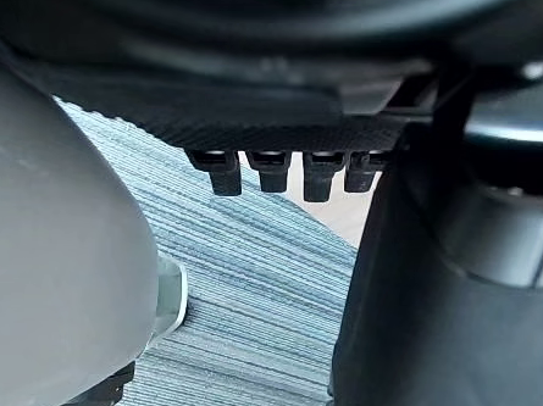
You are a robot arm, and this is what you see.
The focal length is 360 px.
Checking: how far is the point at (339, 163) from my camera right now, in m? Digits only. 0.115
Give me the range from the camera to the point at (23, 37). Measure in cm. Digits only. 5.5
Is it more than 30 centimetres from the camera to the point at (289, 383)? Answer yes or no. yes
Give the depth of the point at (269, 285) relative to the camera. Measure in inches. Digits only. 21.4
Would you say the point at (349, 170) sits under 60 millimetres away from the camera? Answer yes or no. no
